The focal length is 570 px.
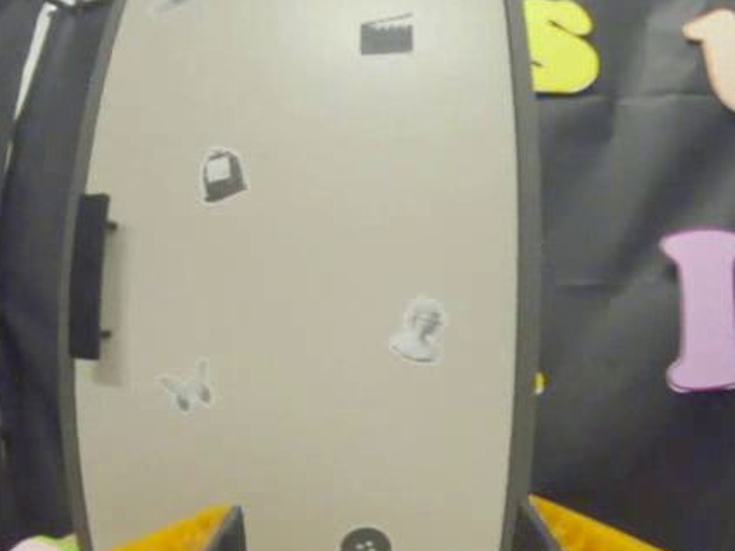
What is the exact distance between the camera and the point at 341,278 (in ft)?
1.29

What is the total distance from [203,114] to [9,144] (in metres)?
0.97

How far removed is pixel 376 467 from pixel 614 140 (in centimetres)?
72.2

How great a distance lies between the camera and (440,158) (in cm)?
38.9

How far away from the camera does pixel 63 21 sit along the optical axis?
1083mm

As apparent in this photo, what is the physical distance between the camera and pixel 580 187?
0.83 meters

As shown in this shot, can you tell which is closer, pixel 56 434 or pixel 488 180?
pixel 488 180

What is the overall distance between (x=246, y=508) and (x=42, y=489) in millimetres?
918

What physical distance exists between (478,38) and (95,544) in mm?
598

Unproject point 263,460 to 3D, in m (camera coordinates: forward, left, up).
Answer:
(0.393, 0.079, -0.159)

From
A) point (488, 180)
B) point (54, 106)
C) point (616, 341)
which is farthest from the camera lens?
point (54, 106)

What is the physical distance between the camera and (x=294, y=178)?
407 mm

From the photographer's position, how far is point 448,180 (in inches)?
15.19

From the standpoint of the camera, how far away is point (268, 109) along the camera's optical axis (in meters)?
0.42

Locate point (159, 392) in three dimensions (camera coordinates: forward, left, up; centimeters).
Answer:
(41.1, 16.6, -10.6)

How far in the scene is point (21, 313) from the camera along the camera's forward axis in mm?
1016

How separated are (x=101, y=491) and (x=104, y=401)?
0.10 metres

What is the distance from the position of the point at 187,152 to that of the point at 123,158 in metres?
0.07

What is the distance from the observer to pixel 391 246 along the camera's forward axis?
15.34 inches

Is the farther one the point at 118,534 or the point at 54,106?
the point at 54,106

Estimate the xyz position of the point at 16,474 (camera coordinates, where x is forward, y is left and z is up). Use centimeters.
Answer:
(100.2, 80.3, -50.5)

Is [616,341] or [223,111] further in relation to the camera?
[616,341]

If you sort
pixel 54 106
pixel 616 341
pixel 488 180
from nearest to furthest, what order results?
1. pixel 488 180
2. pixel 616 341
3. pixel 54 106
